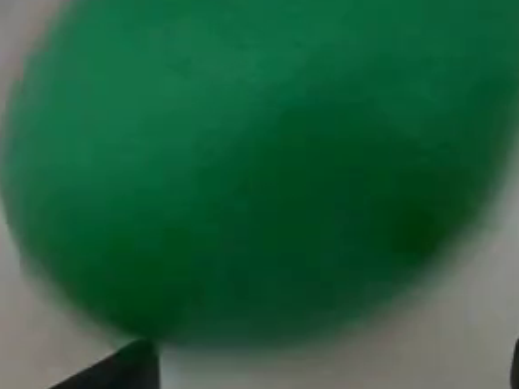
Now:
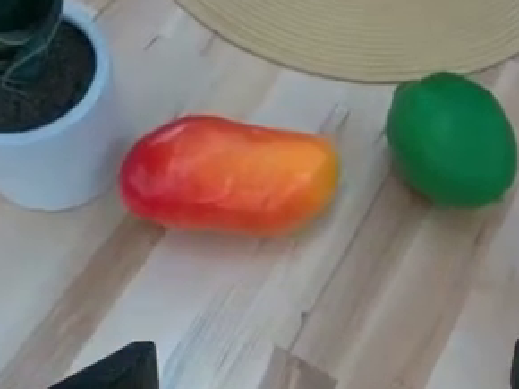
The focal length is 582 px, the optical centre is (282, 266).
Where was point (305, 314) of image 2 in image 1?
out of view
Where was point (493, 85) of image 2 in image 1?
out of view
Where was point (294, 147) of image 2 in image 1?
out of view
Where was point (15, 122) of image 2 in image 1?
out of view
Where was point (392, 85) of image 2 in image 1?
out of view
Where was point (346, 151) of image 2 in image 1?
out of view
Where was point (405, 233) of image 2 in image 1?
out of view
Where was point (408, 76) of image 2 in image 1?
out of view
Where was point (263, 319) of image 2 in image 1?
out of view
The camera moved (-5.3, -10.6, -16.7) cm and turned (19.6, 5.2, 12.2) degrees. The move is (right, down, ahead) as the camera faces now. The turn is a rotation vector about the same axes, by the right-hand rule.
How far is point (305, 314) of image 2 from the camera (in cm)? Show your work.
Same point in image 1: out of view, so can't triangulate
Depth ≈ 33.5 cm
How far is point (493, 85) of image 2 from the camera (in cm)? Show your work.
Same point in image 1: out of view, so can't triangulate
Depth ≈ 40.2 cm
